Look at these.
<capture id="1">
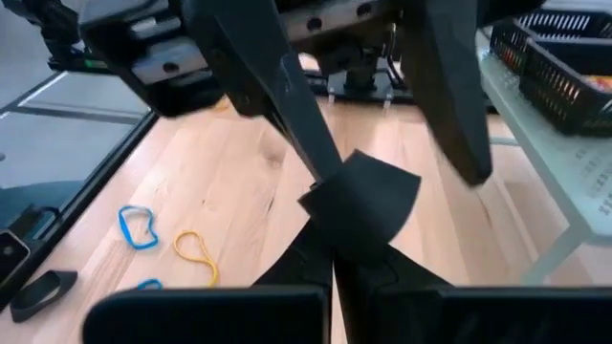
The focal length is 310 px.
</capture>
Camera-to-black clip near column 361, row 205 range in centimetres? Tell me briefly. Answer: Estimated at 7.9 centimeters.
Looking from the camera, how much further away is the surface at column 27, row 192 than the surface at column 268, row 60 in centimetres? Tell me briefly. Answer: It's 31.2 centimeters deeper.
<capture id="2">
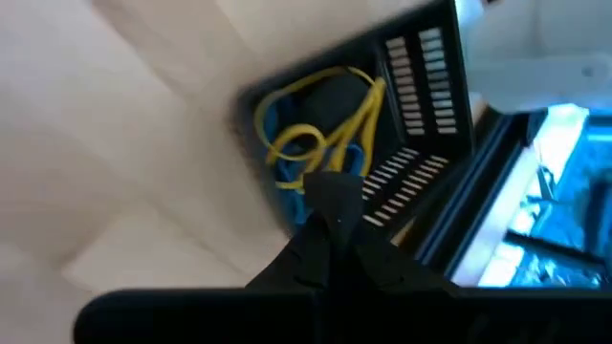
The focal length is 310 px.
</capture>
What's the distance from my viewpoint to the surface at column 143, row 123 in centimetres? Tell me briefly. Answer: Depth: 14.8 centimeters.
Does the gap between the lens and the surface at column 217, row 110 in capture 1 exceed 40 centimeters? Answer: Yes
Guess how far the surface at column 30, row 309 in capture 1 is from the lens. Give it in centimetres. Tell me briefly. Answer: Depth: 29.5 centimeters.
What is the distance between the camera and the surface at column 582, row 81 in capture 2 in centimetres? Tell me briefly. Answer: Somewhere near 17.7 centimeters.
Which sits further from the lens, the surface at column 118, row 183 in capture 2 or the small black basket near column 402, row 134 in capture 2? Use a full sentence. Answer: The more distant is the small black basket near column 402, row 134 in capture 2.
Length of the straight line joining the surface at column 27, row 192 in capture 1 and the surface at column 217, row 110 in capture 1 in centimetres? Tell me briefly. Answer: About 29.8 centimeters, straight-line.
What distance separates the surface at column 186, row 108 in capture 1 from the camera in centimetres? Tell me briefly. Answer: 15.0 centimeters or so.
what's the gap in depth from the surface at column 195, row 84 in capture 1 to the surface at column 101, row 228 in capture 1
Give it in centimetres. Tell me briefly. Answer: 22.6 centimeters, approximately.
